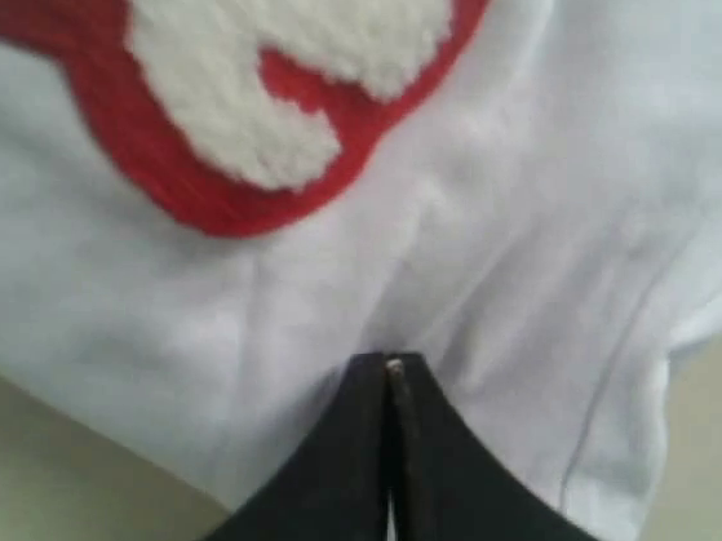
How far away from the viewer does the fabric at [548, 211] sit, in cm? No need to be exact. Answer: 12cm
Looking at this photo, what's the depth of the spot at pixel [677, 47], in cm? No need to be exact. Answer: 12cm
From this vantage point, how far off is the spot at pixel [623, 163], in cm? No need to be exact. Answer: 12cm
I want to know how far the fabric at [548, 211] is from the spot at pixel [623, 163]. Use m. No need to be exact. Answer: 0.02m
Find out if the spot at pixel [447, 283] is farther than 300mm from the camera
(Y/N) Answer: N
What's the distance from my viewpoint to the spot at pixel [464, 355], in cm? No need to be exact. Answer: 13cm
